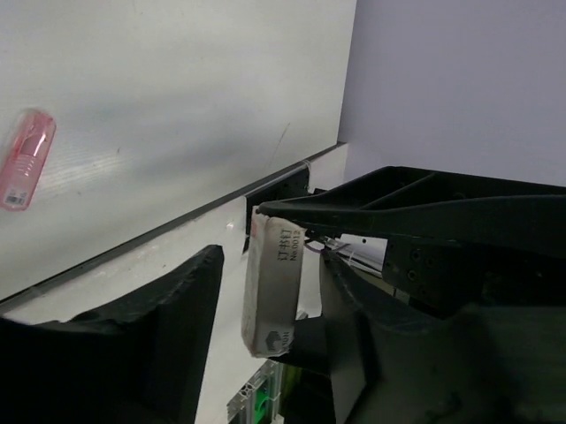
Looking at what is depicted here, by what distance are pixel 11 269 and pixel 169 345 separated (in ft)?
1.039

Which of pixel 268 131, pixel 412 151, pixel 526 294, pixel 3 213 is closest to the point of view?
pixel 526 294

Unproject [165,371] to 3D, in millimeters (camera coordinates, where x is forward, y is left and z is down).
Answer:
(80, 27, 37)

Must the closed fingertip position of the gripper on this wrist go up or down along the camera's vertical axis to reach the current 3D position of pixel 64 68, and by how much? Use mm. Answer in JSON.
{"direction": "up", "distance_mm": 142}

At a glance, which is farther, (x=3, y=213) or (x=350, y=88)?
(x=350, y=88)

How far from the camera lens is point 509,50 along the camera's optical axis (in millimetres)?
614

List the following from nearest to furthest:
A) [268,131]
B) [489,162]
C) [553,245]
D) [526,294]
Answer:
[553,245] < [526,294] < [268,131] < [489,162]

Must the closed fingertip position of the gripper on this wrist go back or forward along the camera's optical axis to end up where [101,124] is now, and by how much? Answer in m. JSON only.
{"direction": "forward", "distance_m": 0.186}

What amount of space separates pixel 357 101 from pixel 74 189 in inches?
25.42

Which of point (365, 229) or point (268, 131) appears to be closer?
point (365, 229)

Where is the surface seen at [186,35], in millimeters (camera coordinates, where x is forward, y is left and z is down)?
(383, 108, -200)

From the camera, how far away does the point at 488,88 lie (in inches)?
25.68

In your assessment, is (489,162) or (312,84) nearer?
(312,84)

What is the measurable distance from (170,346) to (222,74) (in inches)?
16.75

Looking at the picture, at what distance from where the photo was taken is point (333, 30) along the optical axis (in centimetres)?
64.4

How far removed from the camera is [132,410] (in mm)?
69

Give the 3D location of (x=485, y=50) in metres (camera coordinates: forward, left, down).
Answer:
(0.632, -0.373, -0.303)

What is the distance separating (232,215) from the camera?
55.7 centimetres

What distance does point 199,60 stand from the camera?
0.409 m

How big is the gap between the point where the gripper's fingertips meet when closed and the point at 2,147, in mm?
261

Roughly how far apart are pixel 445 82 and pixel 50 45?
0.668 metres

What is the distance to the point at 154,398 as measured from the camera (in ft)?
0.243

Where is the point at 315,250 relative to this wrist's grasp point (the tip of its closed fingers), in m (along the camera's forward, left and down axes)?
(0.727, -0.087, 0.072)

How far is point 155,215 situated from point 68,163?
0.413ft

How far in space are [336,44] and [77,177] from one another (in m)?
0.539

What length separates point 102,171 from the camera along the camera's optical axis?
0.353m

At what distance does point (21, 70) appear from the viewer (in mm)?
269
